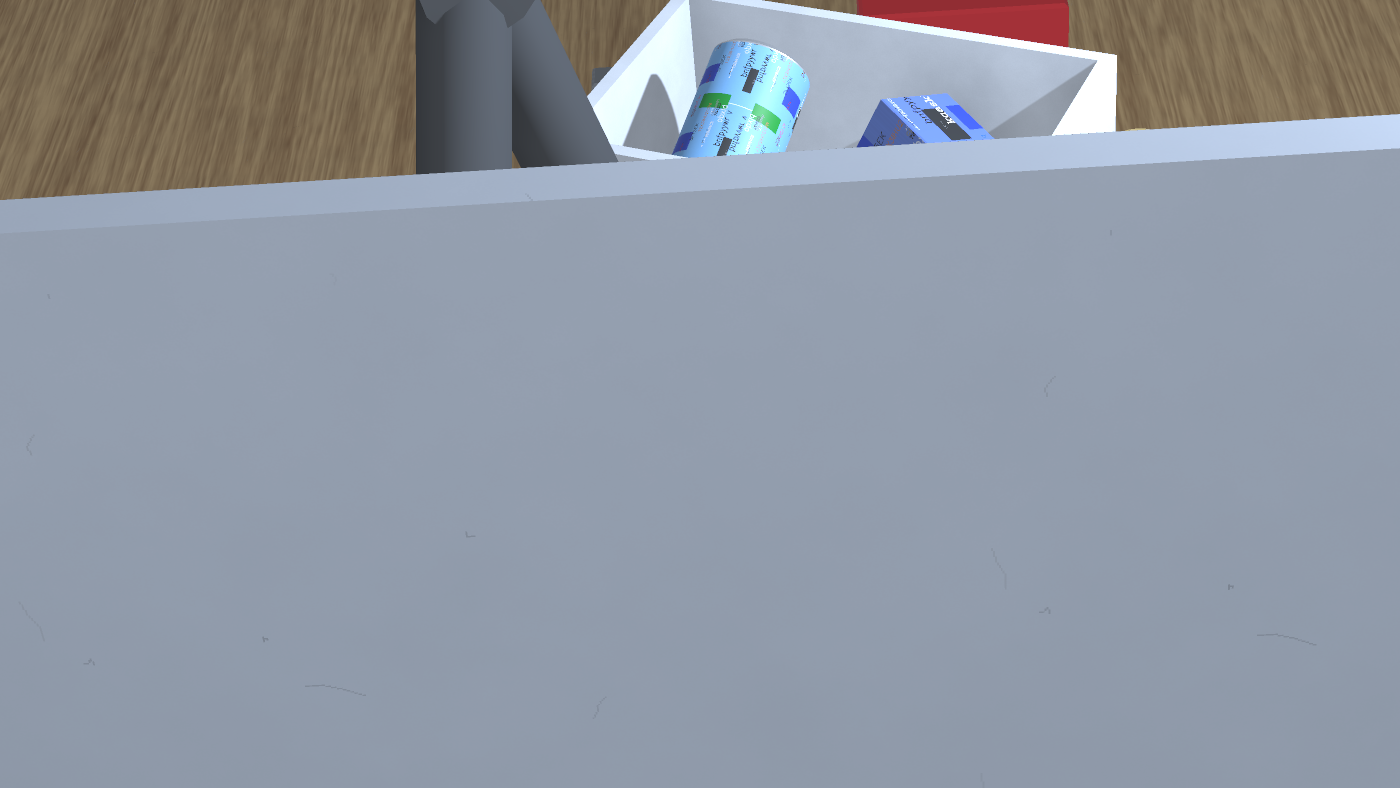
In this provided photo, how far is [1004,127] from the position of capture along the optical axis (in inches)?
69.71

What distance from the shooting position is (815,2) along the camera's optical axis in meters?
3.829

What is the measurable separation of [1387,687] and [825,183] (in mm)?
305

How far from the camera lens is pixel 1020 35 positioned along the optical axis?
2.985m

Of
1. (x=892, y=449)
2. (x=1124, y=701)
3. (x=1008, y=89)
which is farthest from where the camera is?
(x=1008, y=89)

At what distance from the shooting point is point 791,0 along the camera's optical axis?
151.10 inches

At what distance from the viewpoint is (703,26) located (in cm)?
182.3

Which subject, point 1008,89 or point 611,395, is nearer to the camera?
point 611,395

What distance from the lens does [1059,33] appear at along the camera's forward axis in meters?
2.983

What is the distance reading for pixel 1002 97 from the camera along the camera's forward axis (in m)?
1.758

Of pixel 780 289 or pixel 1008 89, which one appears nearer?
pixel 780 289

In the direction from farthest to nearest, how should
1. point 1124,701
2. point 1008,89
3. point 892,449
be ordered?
1. point 1008,89
2. point 1124,701
3. point 892,449

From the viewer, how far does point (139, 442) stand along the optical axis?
36.80 inches

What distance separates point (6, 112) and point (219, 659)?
2899 mm

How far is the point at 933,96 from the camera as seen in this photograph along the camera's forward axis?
69.07 inches

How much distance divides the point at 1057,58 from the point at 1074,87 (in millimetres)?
22

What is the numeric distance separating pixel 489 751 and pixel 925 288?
10.26 inches

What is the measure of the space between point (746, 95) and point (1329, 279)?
2.782 feet

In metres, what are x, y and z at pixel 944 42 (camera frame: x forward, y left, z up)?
(1.751, -0.156, 0.225)

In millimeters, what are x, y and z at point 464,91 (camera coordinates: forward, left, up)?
(1416, 122, 156)

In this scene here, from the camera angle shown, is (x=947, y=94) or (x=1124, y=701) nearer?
(x=1124, y=701)

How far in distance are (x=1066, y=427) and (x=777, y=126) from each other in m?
0.809

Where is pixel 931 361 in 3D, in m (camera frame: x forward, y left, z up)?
(0.914, -0.077, 0.011)
